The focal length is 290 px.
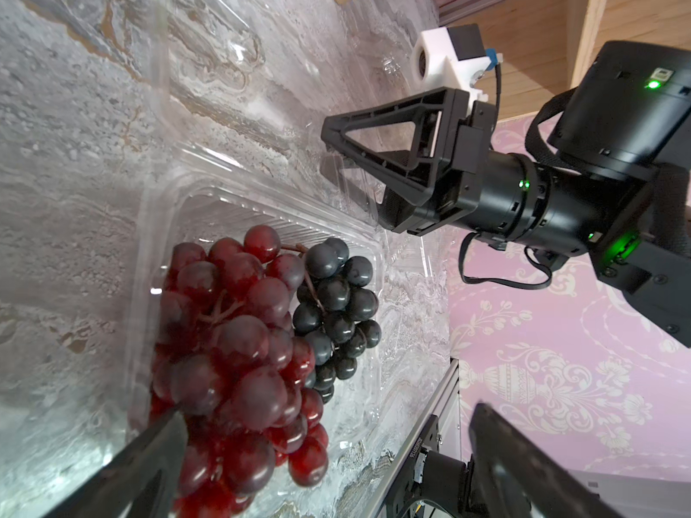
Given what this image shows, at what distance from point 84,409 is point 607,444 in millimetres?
821

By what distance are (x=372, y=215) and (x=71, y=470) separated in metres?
0.30

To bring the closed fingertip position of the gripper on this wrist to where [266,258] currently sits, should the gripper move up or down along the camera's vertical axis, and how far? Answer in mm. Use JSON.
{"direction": "up", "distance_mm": 49}

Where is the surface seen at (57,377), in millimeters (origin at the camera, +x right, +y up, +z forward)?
(-112, -43, 107)

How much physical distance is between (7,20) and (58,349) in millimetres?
113

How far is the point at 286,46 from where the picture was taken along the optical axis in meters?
0.22

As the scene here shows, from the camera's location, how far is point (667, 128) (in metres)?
0.17

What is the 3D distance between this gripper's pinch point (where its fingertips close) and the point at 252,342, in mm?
36

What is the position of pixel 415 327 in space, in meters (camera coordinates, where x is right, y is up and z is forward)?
(0.107, -0.100, 0.463)

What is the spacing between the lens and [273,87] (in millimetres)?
206

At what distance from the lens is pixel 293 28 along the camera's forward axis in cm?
22.3

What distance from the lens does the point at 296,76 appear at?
8.93 inches

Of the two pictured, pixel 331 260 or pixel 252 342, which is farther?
pixel 331 260

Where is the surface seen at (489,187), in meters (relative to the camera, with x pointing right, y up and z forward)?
(0.095, 0.045, 0.199)

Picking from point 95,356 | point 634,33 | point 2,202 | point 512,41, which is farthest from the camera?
point 512,41

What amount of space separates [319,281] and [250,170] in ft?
0.28

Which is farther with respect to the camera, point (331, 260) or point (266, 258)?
point (331, 260)

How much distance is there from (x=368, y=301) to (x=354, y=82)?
0.788ft

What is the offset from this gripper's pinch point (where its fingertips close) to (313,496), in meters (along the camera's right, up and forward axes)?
(-0.022, -0.136, 0.147)

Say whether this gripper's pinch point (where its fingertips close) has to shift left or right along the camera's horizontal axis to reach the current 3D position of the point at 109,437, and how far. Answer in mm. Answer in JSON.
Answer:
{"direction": "left", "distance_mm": 97}

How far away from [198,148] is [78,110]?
0.172 ft

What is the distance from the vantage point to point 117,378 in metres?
0.12

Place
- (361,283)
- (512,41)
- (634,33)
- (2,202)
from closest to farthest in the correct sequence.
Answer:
1. (2,202)
2. (361,283)
3. (634,33)
4. (512,41)

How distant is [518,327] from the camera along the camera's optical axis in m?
0.65

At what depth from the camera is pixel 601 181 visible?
204 mm

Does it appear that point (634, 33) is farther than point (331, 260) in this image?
Yes

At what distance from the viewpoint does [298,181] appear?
22.8 centimetres
